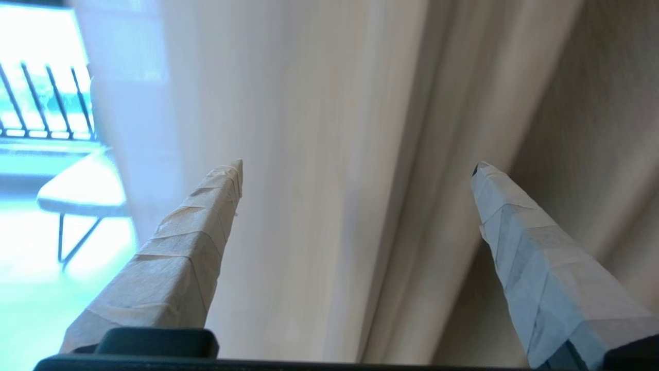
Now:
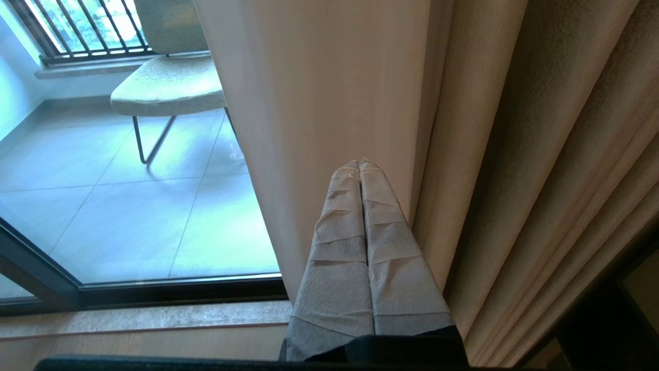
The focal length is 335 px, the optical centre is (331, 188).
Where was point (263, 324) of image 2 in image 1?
out of view
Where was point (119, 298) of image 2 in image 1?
out of view
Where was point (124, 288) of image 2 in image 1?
out of view
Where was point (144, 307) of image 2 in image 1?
out of view
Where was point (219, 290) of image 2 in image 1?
out of view
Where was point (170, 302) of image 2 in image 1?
out of view
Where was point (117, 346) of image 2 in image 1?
out of view
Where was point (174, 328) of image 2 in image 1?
out of view
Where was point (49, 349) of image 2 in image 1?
out of view
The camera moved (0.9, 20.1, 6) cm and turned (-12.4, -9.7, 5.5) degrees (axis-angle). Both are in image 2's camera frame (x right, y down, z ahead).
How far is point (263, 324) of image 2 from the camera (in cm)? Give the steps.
Match in image 1: out of view, so can't triangulate
Depth ≈ 111.1 cm
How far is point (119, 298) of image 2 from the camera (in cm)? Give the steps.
Match in image 1: out of view, so can't triangulate
Depth ≈ 118.3 cm
